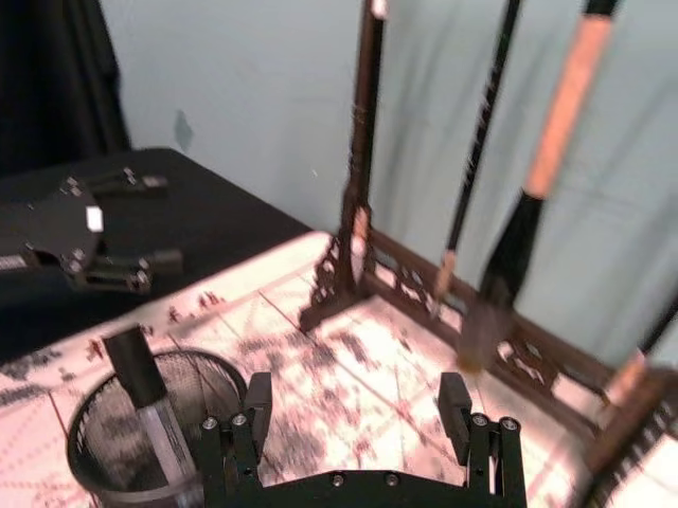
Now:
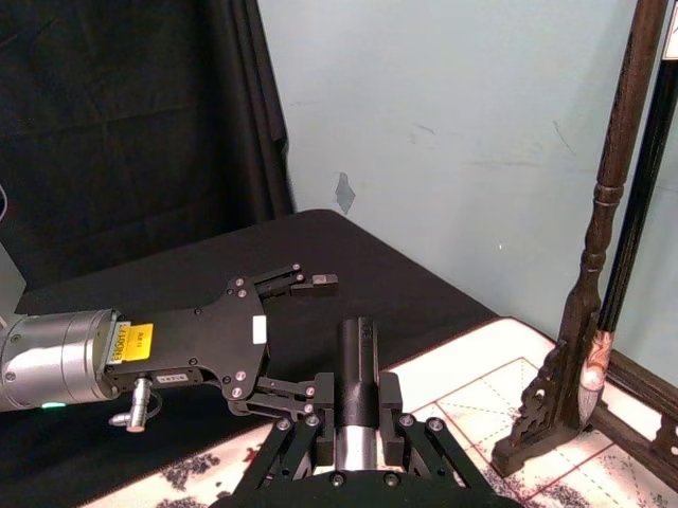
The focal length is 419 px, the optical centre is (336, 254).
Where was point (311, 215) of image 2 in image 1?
[149, 152]
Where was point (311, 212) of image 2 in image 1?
[149, 150]
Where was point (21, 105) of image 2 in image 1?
out of view
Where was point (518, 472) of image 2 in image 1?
[316, 328]
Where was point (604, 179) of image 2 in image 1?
[359, 103]
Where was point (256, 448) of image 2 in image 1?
[98, 338]
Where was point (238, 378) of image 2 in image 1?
[76, 254]
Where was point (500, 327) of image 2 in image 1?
[314, 237]
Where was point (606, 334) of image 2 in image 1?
[361, 209]
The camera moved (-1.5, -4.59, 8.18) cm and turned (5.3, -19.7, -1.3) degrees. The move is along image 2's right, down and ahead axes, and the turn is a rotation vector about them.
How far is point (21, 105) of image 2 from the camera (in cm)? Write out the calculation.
In image 1: out of view, so can't triangulate
Depth by eye: about 68.6 cm
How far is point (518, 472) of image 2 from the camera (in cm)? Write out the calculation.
In image 1: (316, 328)
Lens distortion: small
With the camera's turn undone = (316, 328) rotated by (-5.3, 19.7, 1.3) degrees = (463, 375)
Parallax in y = 375 - 472 = -97 px
Pixels from centre = 375 - 254 = 121 px
Depth = (focal length * move down - pixels from centre * move ahead) / parallax = (419 * (-4.59) - 121 * 8.18) / (-97) = (-1923.21 - 989.78) / (-97) = -2912.99 / (-97) = 30.0 cm
